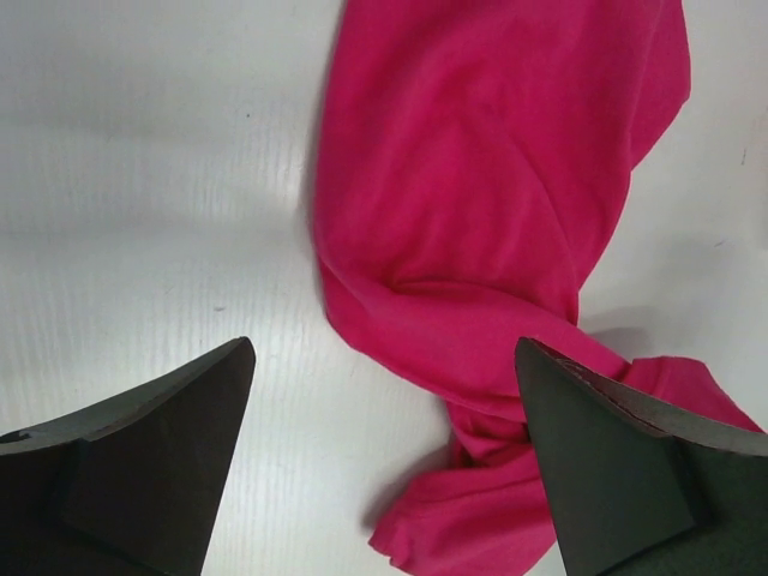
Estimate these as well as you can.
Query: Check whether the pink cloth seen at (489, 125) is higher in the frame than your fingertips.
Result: Yep.
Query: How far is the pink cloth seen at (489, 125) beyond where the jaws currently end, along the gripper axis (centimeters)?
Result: Something like 13.5 cm.
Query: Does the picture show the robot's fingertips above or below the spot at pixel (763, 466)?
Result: In the picture, the robot's fingertips are above the spot at pixel (763, 466).
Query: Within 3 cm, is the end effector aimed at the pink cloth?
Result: Nope
